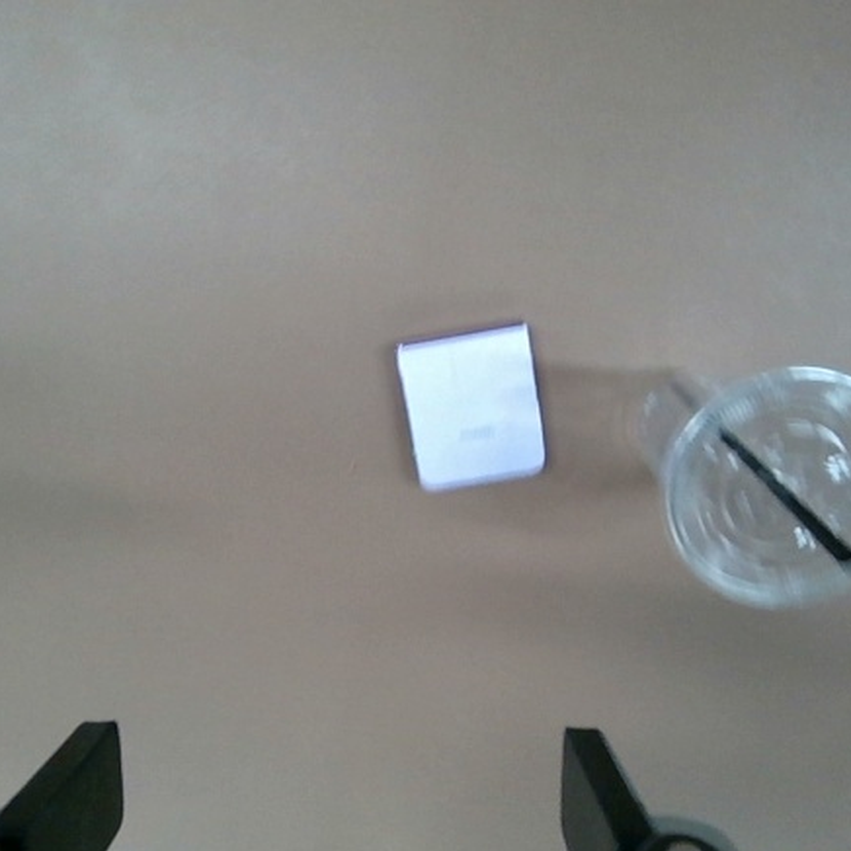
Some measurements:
Centering the claw on the cup at [789, 486] means moving it 17.3 cm to the right and 3.6 cm up.
Getting the TCP in line with the phone at [471, 405] takes 5.5 cm to the right and 6.6 cm up.
The depth of the phone at [471, 405] is 43.7 cm.
Looking through the camera, the cup at [789, 486] is about 30.9 cm away.
